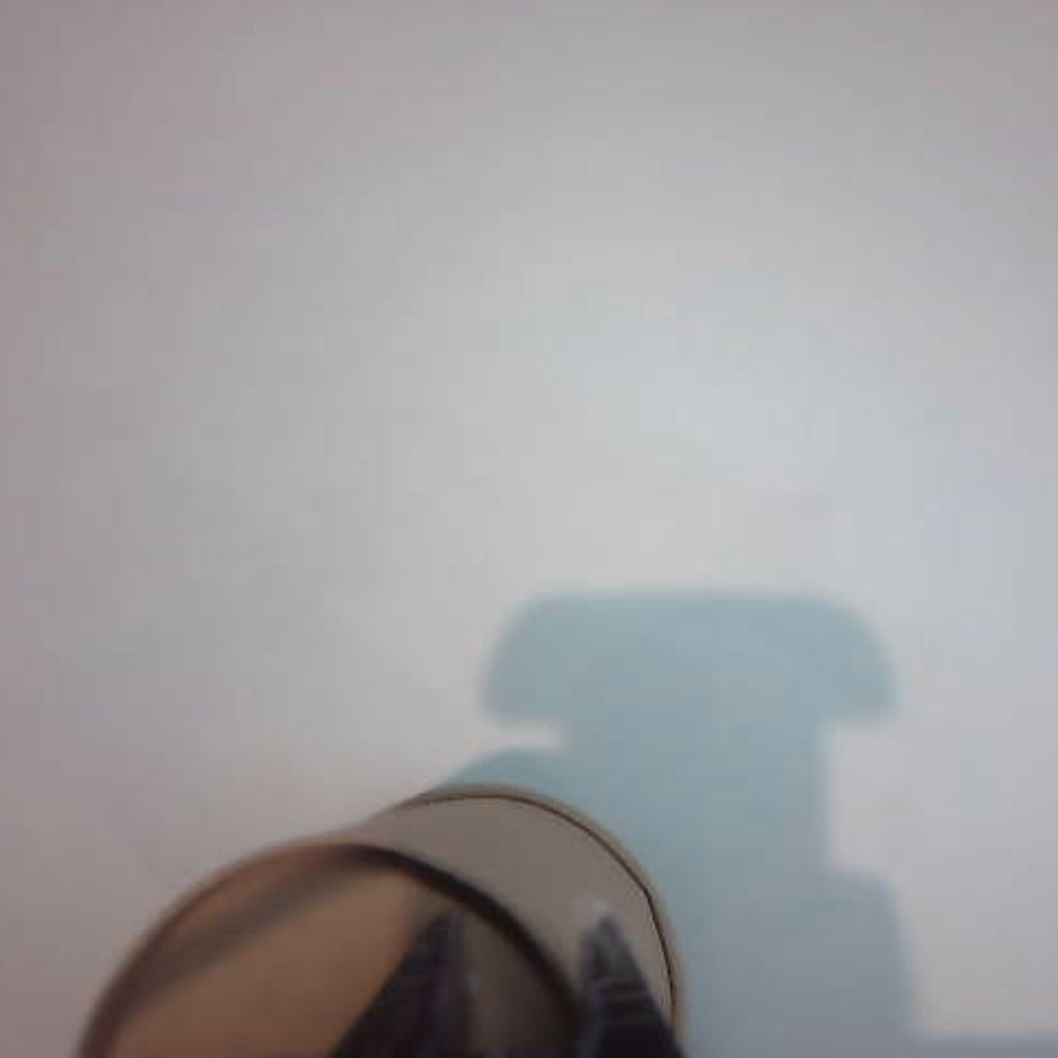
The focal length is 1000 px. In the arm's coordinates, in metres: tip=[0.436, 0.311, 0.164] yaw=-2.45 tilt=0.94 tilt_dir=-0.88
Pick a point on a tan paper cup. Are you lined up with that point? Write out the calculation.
Tan paper cup: at (322, 937)
Where the gripper would land, going straight down: (534, 917)
Offset right in the image: about -0.022 m
Offset up in the image: about -0.003 m
Image right, in the arm's axes = (cos(yaw), sin(yaw)) = (cos(-2.45), sin(-2.45)) = (-0.770, -0.638)
Image up, in the arm's axes = (-sin(yaw), cos(yaw)) = (0.638, -0.770)
Move = offset right * image right + offset up * image up = -0.022 * (-0.770, -0.638) + (-0.003) * (0.638, -0.770) = (0.015, 0.016) m
New position = tip + move = (0.436, 0.311) + (0.015, 0.016) = (0.451, 0.327) m
Length of the move = sqrt(0.015^2 + 0.016^2) = 0.022 m
Lined up (within 0.02 m)? 0.022 >= 0.02, so no
